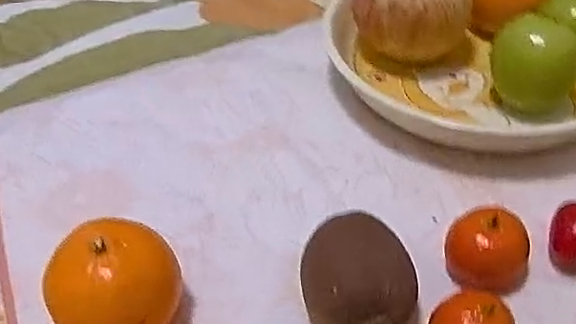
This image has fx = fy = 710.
- Not the length, the width: how wide is the green apple near (535, 54)?
(A) 2.8 centimetres (B) 5.2 centimetres (C) 1.5 centimetres (D) 9.6 centimetres
- (B) 5.2 centimetres
- distance from camera to the cream ceramic plate near (451, 89)?
(A) 64.6 centimetres (B) 18.5 centimetres (C) 28.1 centimetres (D) 42.6 centimetres
- (D) 42.6 centimetres
